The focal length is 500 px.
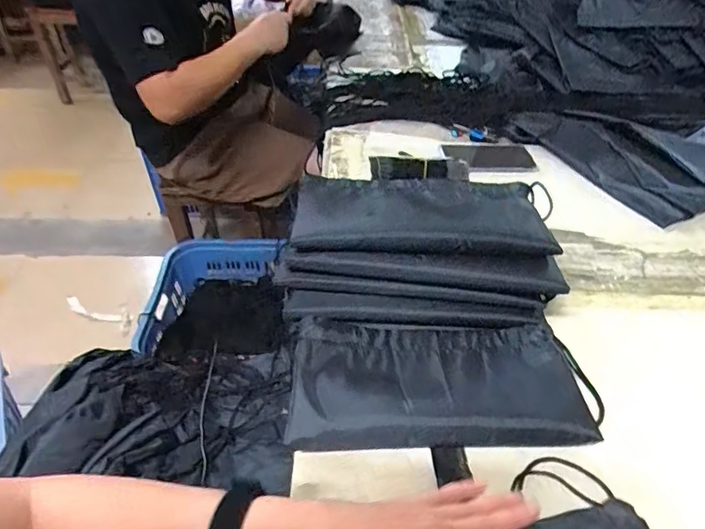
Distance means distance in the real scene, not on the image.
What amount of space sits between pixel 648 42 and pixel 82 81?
2.306m

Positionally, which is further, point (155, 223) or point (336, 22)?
point (155, 223)

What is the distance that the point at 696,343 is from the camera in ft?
1.801

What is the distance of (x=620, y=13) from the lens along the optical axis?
0.978 meters

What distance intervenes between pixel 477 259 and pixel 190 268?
3.437ft

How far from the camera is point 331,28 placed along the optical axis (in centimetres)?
106.9

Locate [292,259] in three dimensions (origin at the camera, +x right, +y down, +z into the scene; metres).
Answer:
(-0.062, -0.006, 0.520)

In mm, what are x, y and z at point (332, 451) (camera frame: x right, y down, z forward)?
(-18, 165, 440)

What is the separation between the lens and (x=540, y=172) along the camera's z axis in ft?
2.627

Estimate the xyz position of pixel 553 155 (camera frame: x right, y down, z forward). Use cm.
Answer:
(33.3, -18.1, 82.9)

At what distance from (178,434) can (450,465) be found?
1.782ft

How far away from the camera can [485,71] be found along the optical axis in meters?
1.001

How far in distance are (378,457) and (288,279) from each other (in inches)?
7.81

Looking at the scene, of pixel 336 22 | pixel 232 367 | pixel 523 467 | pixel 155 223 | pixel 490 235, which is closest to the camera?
pixel 523 467

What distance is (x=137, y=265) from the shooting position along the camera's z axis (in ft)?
5.465

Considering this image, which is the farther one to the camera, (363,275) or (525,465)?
(363,275)

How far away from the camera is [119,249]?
168.2 cm

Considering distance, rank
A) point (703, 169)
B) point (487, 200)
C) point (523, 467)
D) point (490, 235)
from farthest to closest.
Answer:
point (703, 169) → point (487, 200) → point (490, 235) → point (523, 467)

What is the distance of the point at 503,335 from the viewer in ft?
1.638

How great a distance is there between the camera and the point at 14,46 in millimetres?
2245

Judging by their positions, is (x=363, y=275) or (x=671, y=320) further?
(x=671, y=320)

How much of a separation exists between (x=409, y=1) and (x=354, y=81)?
0.496m

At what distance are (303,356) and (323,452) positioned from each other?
85 mm
